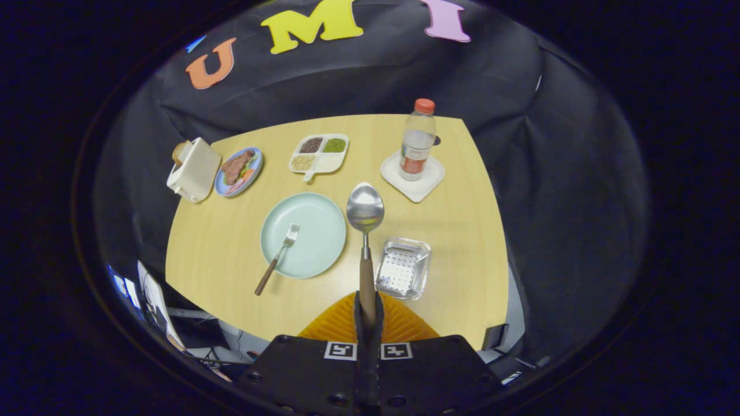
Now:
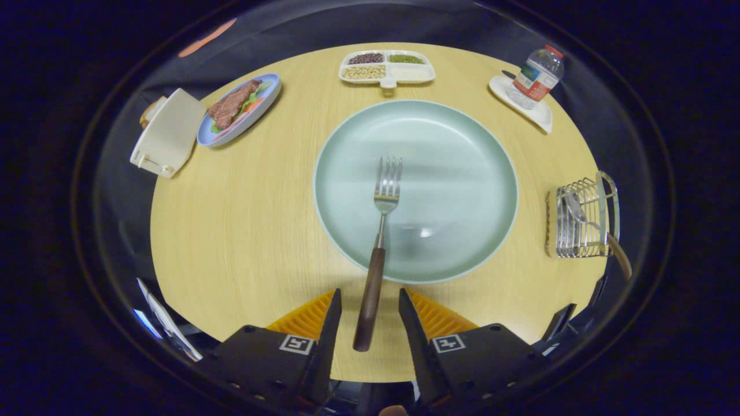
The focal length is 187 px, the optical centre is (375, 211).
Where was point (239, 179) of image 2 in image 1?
[236, 219]
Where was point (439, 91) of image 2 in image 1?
[340, 176]
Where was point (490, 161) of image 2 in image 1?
[339, 227]
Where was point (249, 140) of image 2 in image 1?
[243, 198]
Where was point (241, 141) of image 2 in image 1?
[240, 197]
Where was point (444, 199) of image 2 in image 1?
[308, 244]
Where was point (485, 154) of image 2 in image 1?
[338, 223]
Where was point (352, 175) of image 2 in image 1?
[277, 228]
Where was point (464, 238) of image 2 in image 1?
[311, 263]
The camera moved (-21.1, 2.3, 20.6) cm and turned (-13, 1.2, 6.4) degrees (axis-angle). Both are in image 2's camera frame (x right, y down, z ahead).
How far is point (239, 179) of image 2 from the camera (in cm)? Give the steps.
Same point in image 1: (236, 219)
Lens distortion: too large to triangulate
Depth ≈ 19.3 cm
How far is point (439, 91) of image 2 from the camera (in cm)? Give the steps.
Same point in image 1: (340, 176)
Lens distortion: too large to triangulate
Depth ≈ 21.5 cm
